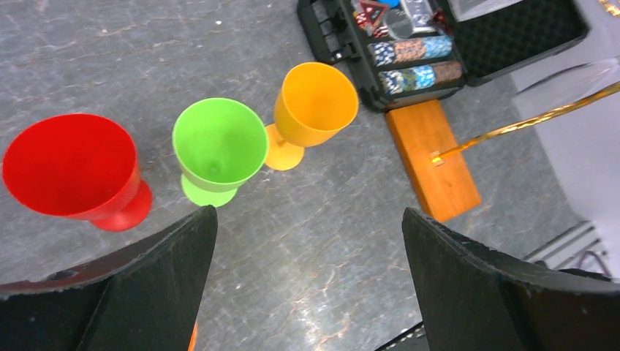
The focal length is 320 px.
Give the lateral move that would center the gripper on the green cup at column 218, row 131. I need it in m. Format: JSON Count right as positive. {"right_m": -0.102}
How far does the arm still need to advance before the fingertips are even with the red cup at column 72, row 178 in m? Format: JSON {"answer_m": 0.112}
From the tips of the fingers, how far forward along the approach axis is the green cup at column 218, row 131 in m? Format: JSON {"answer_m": 0.177}
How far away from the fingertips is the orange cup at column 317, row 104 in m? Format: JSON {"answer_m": 0.272}
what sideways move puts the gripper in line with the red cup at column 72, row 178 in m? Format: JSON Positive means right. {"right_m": -0.233}
